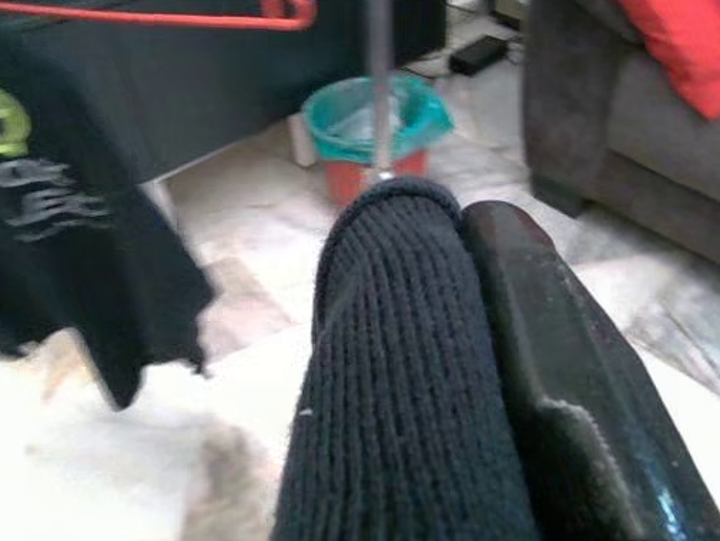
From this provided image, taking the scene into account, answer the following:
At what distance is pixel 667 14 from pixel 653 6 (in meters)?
0.022

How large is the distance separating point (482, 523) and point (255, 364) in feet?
3.156

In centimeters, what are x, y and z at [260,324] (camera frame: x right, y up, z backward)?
(-18.1, -9.7, -105.5)

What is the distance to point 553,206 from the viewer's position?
47.75 inches

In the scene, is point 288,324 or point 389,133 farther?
point 288,324

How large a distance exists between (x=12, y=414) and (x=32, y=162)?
2.207 ft

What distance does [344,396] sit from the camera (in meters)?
0.061

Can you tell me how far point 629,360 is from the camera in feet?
0.228

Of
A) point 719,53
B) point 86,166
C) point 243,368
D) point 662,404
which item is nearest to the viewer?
point 662,404

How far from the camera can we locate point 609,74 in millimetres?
923

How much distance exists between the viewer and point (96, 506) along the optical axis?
0.857 metres

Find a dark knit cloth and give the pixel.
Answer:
[395,397]

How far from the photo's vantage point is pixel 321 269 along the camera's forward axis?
84mm

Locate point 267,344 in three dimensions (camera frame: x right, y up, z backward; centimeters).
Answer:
(-16.2, -12.9, -102.2)

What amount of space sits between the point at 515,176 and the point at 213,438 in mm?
841

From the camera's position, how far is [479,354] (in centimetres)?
6.2

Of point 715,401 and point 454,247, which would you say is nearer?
point 454,247

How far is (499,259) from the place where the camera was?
7.6 centimetres
